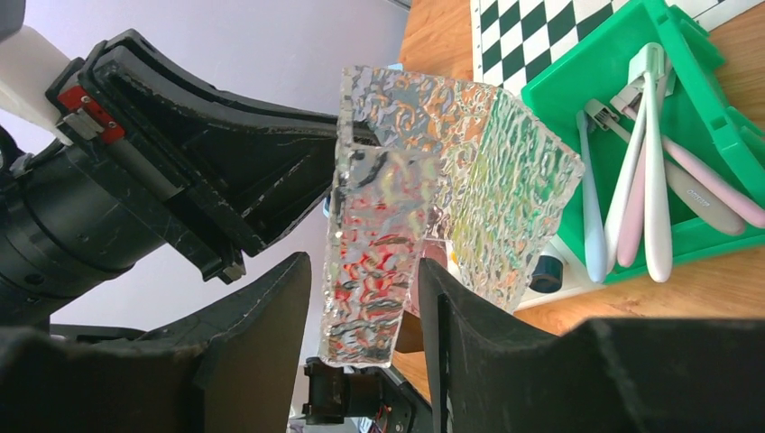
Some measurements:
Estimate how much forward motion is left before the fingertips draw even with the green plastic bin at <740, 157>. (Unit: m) 0.075
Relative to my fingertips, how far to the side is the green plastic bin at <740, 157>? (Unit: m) 0.200 to the right
